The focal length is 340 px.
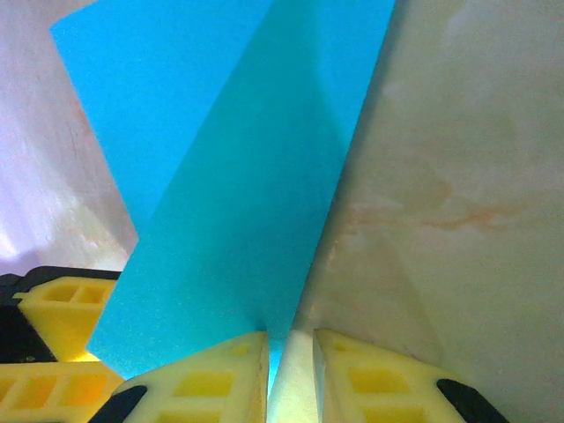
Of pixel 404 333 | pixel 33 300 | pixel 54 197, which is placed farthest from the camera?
pixel 54 197

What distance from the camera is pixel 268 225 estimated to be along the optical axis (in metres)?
0.078

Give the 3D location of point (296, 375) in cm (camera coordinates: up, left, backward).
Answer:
(-5.3, -0.4, -11.0)

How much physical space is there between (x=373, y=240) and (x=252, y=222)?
0.027 meters

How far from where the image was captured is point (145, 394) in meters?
0.062

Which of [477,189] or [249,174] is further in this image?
[249,174]

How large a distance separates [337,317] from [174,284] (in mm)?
44

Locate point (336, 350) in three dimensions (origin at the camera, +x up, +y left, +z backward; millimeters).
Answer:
(-31, -12, -77)

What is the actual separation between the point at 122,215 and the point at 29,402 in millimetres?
91

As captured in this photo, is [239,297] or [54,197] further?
[54,197]

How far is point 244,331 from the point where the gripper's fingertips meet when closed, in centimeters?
1.4

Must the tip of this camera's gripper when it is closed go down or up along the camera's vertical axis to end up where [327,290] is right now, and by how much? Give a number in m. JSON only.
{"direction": "up", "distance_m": 0.017}

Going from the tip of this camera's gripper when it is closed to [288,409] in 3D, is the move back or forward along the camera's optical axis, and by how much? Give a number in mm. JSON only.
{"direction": "forward", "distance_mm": 29}

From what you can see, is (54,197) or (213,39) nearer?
(213,39)

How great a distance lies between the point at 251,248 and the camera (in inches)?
3.23

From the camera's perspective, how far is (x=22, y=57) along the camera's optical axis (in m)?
0.190

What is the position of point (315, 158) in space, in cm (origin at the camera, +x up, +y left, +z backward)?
(1.1, -0.6, -6.7)

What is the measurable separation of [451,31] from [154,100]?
7.7 cm

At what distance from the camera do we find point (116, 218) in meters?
0.179

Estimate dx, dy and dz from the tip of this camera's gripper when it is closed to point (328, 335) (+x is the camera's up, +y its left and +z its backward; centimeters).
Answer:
(0.6, -0.9, 0.8)

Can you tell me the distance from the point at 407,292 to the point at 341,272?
0.052 ft

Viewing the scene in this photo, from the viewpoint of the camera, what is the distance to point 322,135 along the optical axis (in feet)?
0.211

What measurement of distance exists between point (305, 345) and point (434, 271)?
2.03 inches

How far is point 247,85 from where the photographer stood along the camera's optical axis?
0.066 metres

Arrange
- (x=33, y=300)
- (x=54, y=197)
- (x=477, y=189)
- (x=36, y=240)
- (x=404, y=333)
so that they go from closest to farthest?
(x=477, y=189)
(x=404, y=333)
(x=33, y=300)
(x=54, y=197)
(x=36, y=240)

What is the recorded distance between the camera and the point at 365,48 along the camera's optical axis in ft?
0.176

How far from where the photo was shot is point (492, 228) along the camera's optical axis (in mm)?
52
